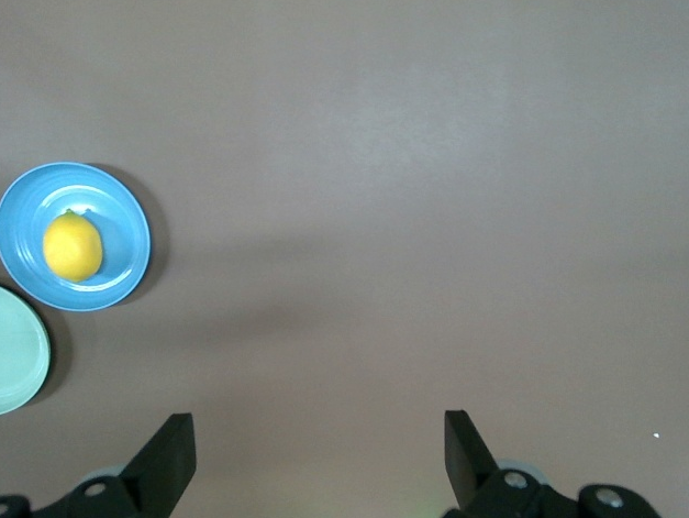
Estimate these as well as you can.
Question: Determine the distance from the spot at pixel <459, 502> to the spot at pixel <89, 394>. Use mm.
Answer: 650 millimeters

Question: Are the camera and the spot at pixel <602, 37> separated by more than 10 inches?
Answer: yes

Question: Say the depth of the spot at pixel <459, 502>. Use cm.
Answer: 12.6 centimeters

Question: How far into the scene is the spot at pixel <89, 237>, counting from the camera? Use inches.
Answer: 21.1 inches

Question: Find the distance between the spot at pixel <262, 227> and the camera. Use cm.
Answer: 58.2 centimeters

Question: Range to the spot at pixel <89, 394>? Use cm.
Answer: 61.8 centimeters

